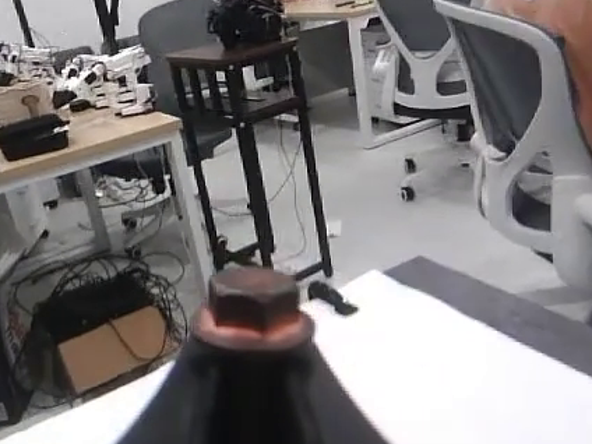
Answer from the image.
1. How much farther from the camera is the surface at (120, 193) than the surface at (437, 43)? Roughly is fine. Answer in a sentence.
That's about 57 centimetres.
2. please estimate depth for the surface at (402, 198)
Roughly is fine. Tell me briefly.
Close to 291 centimetres.
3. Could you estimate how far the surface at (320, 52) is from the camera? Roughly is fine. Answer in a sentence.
It's 436 centimetres away.
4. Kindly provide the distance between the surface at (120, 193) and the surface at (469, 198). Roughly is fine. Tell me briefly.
Roughly 154 centimetres in a straight line.
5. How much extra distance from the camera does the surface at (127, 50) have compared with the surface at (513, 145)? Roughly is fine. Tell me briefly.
Just about 44 centimetres.
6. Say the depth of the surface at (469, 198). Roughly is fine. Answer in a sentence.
It's roughly 281 centimetres from the lens.
